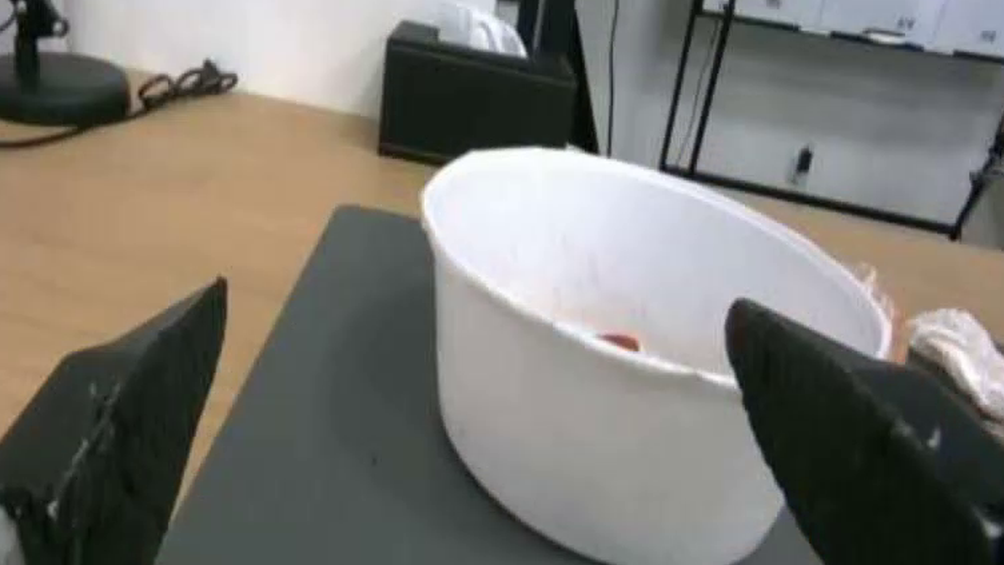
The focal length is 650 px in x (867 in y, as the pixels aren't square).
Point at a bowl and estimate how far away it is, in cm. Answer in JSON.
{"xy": [610, 375], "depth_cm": 25.8}
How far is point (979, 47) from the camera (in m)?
2.501
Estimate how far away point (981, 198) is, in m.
1.789
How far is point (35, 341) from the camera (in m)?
0.386
